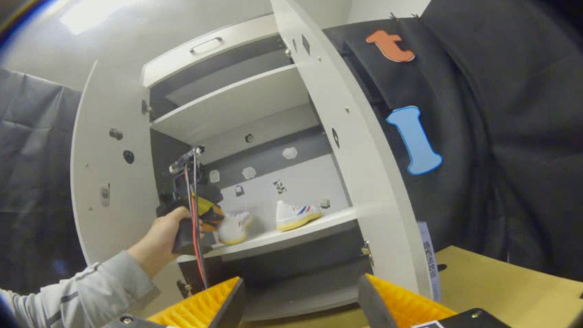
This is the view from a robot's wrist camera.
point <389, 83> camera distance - 844 millimeters
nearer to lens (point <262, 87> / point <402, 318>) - point <402, 318>
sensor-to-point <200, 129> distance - 763 millimeters
